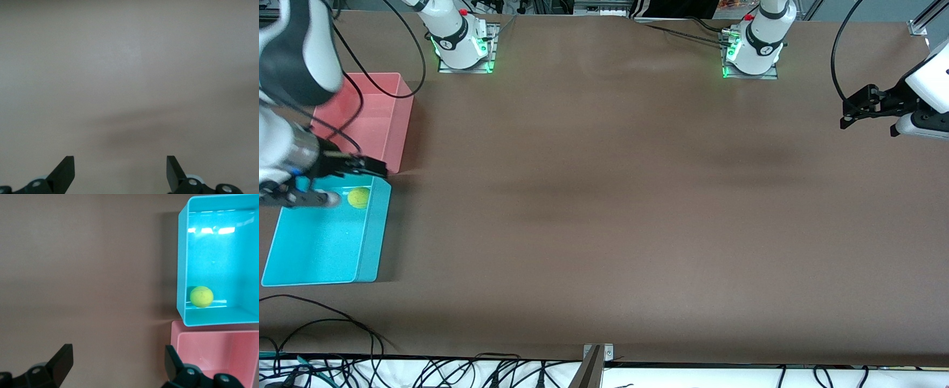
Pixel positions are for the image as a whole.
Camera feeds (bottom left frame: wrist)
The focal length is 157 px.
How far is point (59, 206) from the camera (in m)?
0.40
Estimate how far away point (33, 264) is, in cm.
44.2
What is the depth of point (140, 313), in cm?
49.2
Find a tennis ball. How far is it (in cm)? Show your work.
Position in the image: (202, 297)
Edges: (201, 286), (201, 307)
Size in the image = 307 − 286 = 21 px
Real size ≈ 6.3 cm
Depth = focal length × real size ÷ size in the image = 157 × 6.3 ÷ 21 = 47.1 cm
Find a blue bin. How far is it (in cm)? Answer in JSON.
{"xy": [182, 271], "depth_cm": 40.4}
